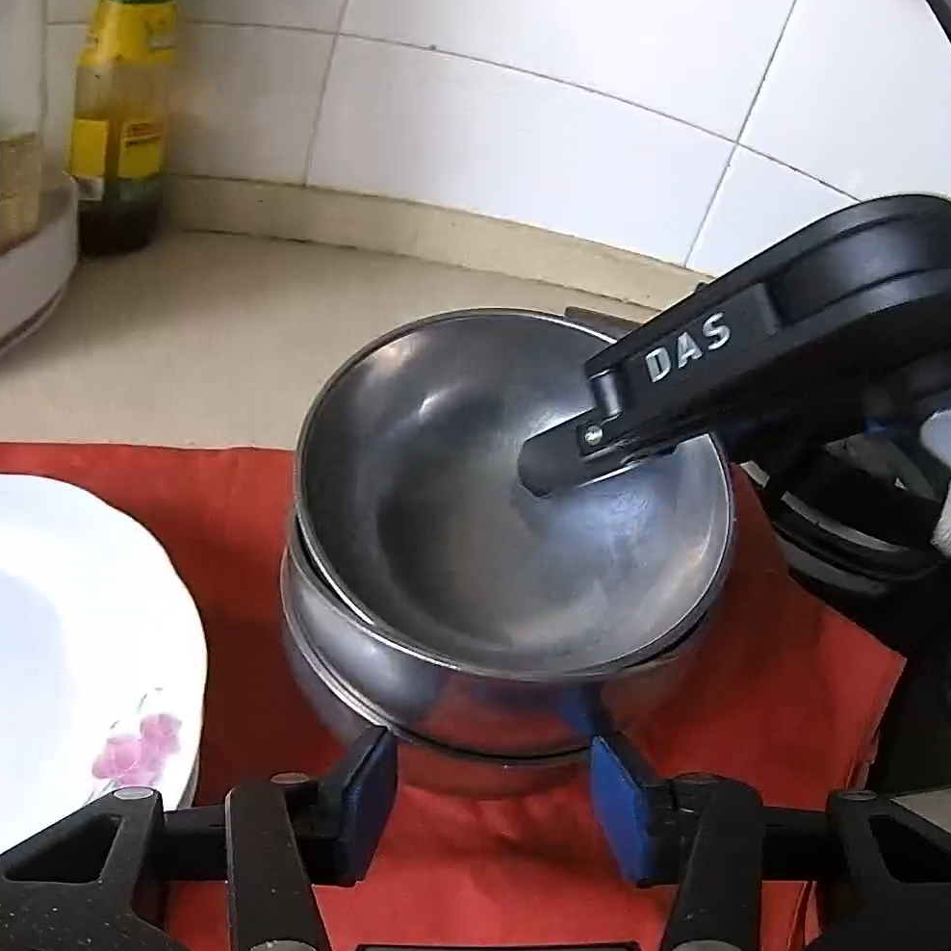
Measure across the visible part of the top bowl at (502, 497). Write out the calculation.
Physical span ≈ 9.9 cm
Edge pixels: (295, 494), (731, 494)
Apparent span = 731 − 295 = 436 px
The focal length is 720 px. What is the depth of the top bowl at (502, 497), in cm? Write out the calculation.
Distance = focal length × physical span / apparent span = 720 × 9.9 / 436 = 16.3 cm
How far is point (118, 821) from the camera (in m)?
0.084
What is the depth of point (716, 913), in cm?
6.8
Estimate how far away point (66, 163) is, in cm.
36.1
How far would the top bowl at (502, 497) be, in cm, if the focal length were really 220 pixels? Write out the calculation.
Distance = focal length × physical span / apparent span = 220 × 9.9 / 436 = 5.0 cm
